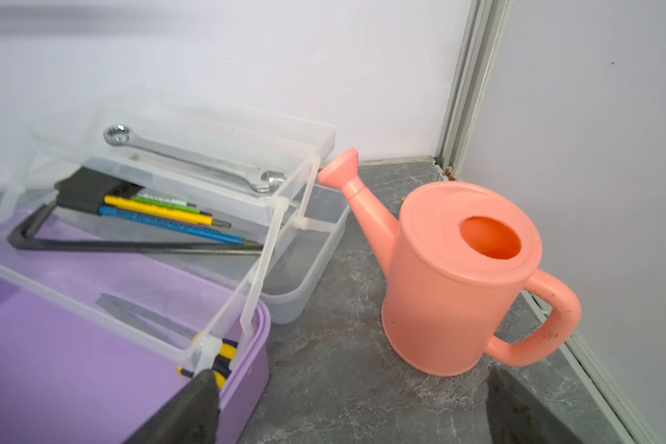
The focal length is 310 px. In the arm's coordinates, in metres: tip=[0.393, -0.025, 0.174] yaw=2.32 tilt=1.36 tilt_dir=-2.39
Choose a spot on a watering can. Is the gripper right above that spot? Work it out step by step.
Watering can: pixel (457, 279)
Spot straight below the gripper: below the picture
Gap right in the picture ≈ 0.065 m
Gap up in the picture ≈ 0.084 m
Picture right, in the arm's axes = (cos(yaw), sin(yaw)) = (cos(2.32), sin(2.32)) = (-0.681, 0.732)
Picture up, in the arm's axes = (-sin(yaw), cos(yaw)) = (-0.732, -0.681)
Move = gap right * picture right + gap up * picture up = 0.065 * (-0.681, 0.732) + 0.084 * (-0.732, -0.681) = (-0.106, -0.010) m
Target = tip + move = (0.393, -0.025) + (-0.106, -0.010) = (0.287, -0.035) m
Length of the move = sqrt((-0.106)^2 + (-0.010)^2) = 0.106 m
Lined up (within 0.02 m)? 0.106 >= 0.02, so no
